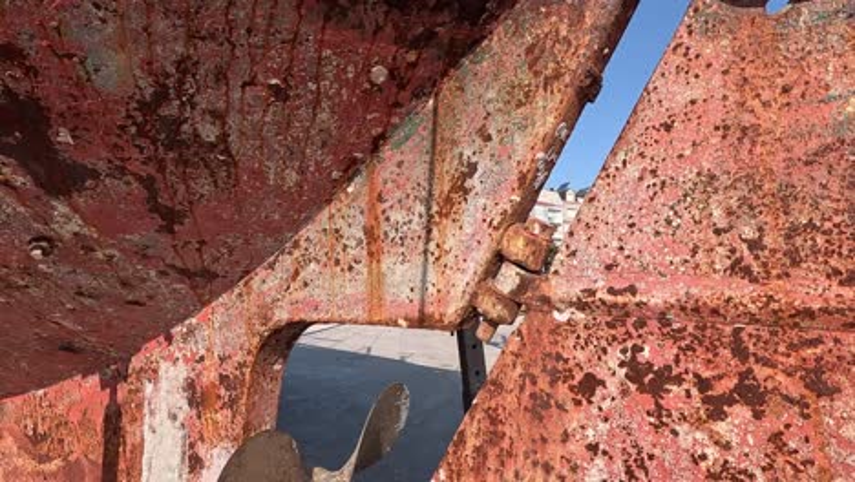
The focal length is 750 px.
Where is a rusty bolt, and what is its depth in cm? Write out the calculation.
Position in the image: (525, 247)
Edges: (505, 234), (545, 260)
Apparent size = √((545 − 505)² + (260 − 234)²) = 48 px
Physical size ≈ 10.0 cm
Depth = focal length × physical size ÷ apparent size = 750 × 10.0 ÷ 48 = 156.2 cm
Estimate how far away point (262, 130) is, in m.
1.597
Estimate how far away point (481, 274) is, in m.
1.590
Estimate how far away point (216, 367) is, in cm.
171.4
